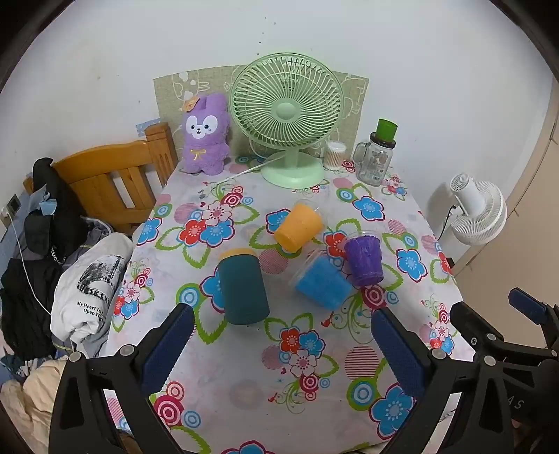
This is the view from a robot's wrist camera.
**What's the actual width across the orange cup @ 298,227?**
6.2cm

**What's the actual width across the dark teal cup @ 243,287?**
6.6cm

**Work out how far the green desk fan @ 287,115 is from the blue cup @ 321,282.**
29.6cm

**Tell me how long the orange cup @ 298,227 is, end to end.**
9.2cm

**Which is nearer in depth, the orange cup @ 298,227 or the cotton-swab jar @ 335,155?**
the orange cup

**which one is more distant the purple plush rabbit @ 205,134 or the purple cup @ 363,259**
the purple plush rabbit

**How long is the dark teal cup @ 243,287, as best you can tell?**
10.7cm

